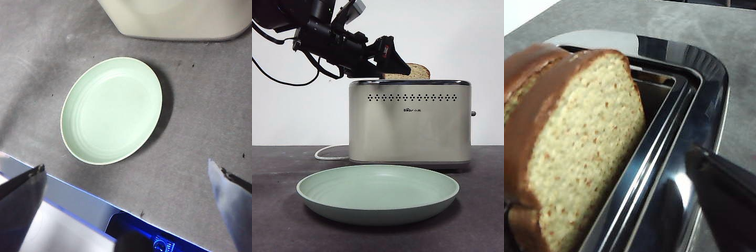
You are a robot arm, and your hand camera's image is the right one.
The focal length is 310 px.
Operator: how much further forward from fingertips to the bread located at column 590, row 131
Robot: ~0.024 metres
